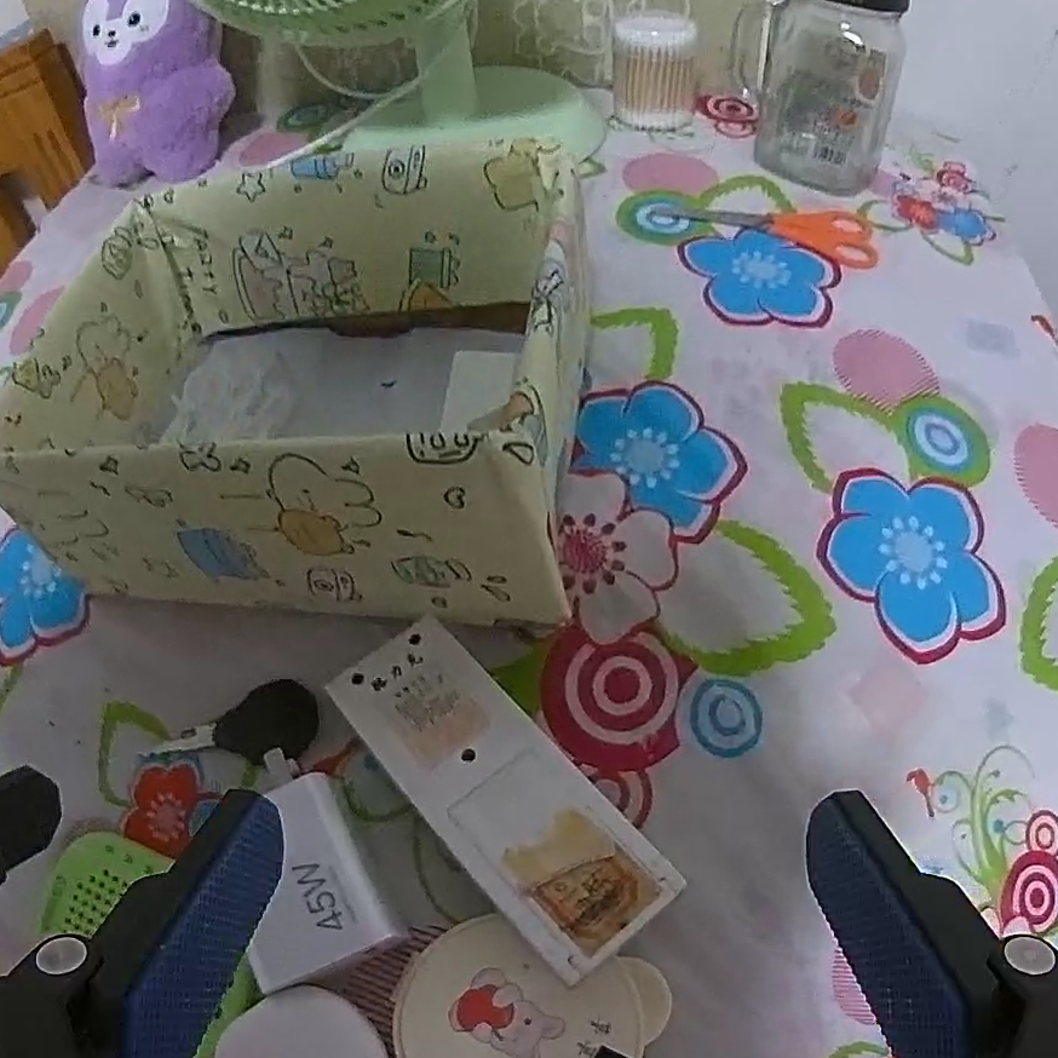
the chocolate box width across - 44 mm
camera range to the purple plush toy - 369 mm
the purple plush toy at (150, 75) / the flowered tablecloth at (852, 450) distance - 510 mm
